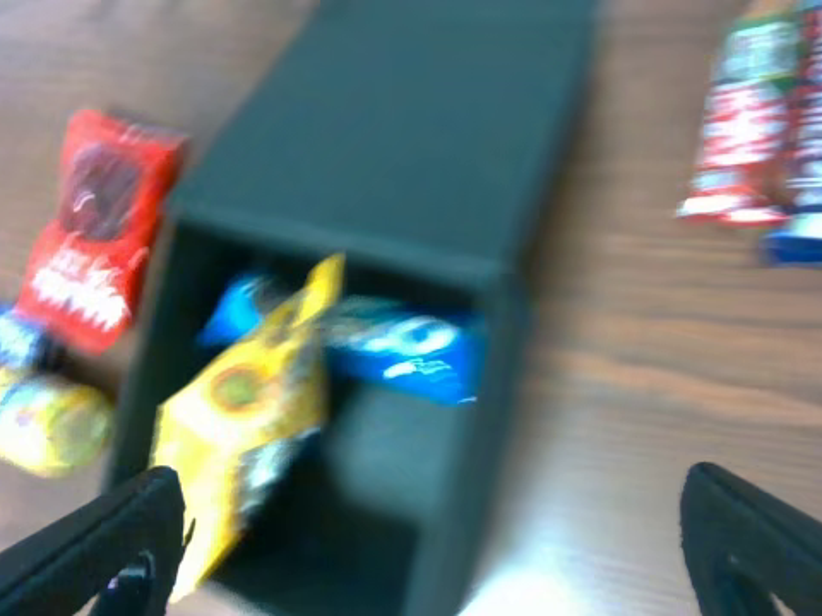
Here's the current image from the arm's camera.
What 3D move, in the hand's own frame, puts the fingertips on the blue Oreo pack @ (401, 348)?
0.5 inches to the left; 2.8 inches down; 7.2 inches forward
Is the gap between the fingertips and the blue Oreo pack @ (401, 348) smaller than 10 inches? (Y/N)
Y
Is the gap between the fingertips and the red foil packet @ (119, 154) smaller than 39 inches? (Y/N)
Y
